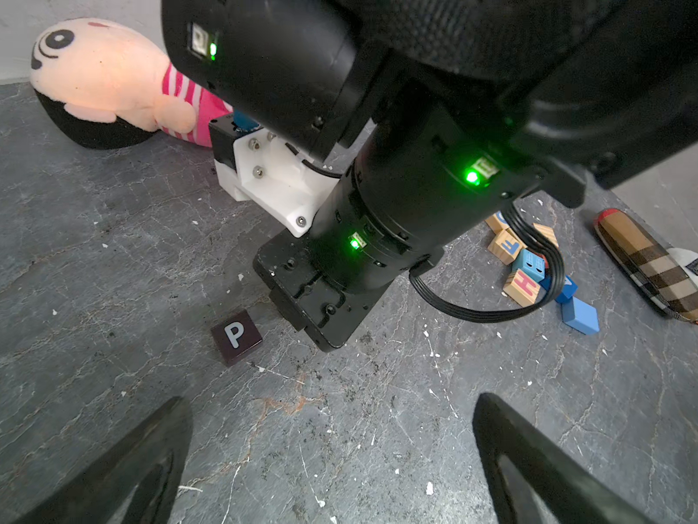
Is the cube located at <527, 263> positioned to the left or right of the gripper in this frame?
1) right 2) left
1
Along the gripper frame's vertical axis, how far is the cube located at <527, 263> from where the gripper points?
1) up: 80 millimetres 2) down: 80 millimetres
2
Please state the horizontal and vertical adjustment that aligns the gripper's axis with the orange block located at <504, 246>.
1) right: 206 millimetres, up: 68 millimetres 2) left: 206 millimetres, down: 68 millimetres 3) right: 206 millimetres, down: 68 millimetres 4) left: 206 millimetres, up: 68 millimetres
3
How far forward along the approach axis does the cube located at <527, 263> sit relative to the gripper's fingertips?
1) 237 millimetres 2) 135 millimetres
1
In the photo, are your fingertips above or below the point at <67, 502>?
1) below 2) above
2
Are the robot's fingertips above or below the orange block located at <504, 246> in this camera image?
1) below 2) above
1
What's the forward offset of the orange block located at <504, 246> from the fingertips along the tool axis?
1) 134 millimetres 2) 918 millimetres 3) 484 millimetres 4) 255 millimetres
4
